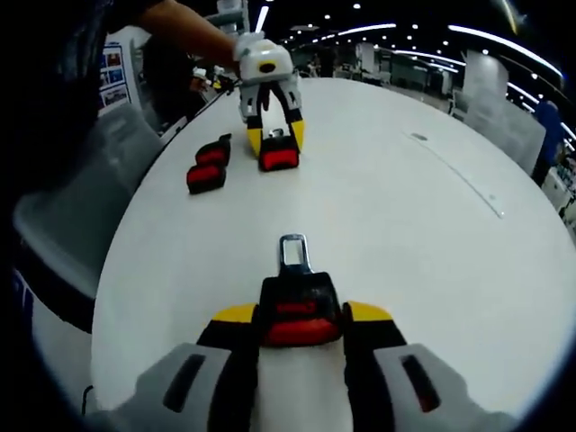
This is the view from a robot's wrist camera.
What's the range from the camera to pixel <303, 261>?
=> 15.1 centimeters
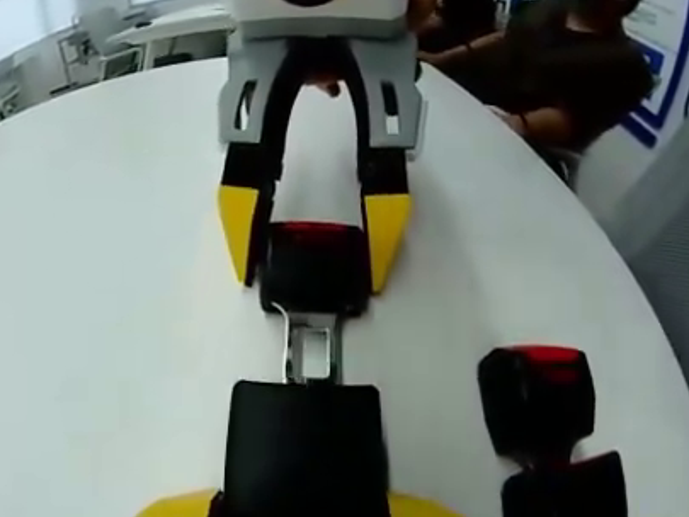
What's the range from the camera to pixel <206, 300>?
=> 16.7 centimeters
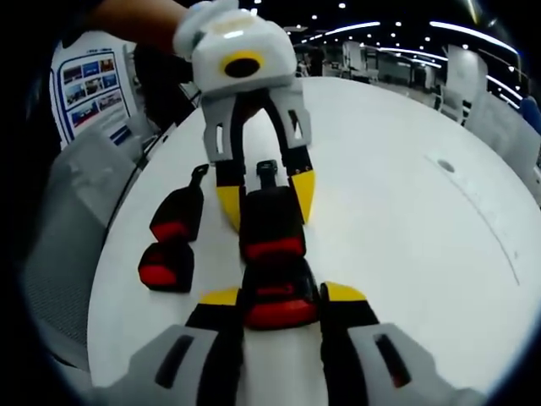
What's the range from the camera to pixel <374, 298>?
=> 10.8 centimeters
